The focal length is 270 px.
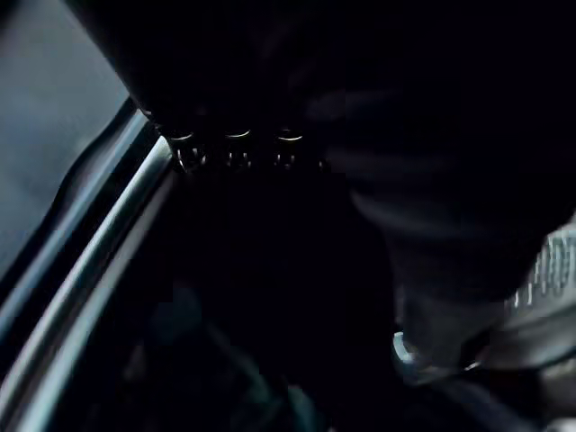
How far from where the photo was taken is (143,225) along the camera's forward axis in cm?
10.6

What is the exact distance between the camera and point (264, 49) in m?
0.065

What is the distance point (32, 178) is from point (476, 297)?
183 millimetres

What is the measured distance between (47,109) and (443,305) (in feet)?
0.659

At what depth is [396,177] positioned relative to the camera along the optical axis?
7.0 cm

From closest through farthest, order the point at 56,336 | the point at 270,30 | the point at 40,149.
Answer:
the point at 270,30 < the point at 56,336 < the point at 40,149

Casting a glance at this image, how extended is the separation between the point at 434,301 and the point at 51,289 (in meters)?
0.138

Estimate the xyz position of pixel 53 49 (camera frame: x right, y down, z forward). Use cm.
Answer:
(-11.9, -8.7, 13.3)

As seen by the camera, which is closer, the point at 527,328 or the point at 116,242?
the point at 116,242

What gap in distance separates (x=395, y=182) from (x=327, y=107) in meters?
0.026

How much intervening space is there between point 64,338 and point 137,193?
0.235 ft

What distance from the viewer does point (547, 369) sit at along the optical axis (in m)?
0.154

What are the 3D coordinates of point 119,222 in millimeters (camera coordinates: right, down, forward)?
(-67, -1, 104)

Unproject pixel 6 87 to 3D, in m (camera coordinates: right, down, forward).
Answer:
(-0.139, -0.066, 0.129)

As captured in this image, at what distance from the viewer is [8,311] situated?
9.0cm

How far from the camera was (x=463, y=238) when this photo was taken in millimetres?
75

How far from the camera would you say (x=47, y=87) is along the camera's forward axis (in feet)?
0.436

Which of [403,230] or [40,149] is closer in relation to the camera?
[403,230]

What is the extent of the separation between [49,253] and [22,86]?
3.88 inches

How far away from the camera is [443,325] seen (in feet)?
0.395

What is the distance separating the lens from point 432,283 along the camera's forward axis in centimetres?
9.6

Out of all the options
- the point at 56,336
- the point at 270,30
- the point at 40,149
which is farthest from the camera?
the point at 40,149
